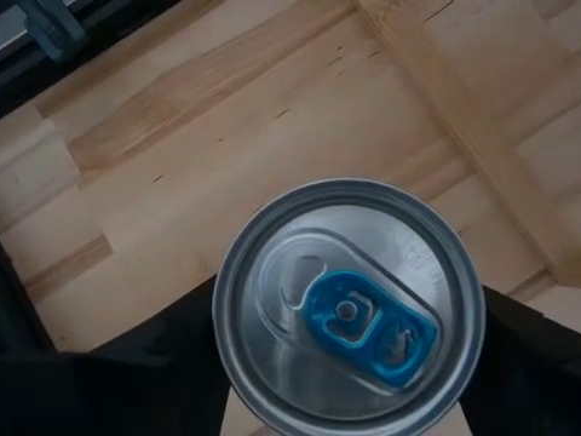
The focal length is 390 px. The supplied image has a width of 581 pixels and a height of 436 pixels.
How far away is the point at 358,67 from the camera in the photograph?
0.708 feet

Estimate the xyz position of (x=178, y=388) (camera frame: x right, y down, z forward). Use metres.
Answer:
(-0.017, 0.026, 0.061)

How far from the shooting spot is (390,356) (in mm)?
76

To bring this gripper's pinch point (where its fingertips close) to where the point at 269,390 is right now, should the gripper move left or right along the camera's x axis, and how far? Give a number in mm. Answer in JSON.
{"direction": "left", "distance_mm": 19}

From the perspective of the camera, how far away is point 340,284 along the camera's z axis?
0.078m

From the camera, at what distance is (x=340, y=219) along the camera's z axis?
82mm

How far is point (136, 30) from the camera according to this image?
0.767ft

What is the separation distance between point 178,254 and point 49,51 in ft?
0.427

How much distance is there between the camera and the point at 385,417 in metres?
0.075

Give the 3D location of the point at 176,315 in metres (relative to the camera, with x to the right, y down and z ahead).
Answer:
(-0.022, 0.018, 0.075)

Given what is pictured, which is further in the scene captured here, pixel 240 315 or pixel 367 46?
pixel 367 46

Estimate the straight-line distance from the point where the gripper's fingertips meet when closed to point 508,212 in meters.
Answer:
0.134

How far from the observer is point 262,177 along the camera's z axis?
215 mm

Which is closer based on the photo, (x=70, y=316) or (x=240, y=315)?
(x=240, y=315)

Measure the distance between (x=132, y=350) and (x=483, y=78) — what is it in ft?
0.715

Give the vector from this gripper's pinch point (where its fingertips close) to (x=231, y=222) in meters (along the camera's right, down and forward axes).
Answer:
(-0.047, -0.018, 0.106)

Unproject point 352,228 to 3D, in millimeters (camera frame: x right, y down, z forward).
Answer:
(13, 2, 81)

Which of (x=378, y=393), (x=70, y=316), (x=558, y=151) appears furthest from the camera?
(x=70, y=316)

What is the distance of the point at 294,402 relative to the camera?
77mm

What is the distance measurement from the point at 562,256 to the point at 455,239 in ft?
0.510

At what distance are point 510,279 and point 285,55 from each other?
0.171 m

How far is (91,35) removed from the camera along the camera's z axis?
22.3 cm

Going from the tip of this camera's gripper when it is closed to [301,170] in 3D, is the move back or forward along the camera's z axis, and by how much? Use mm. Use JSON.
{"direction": "forward", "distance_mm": 104}

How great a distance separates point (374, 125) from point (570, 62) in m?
0.111

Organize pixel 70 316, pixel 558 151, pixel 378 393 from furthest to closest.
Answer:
pixel 70 316
pixel 558 151
pixel 378 393

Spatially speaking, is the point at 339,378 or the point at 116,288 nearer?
the point at 339,378
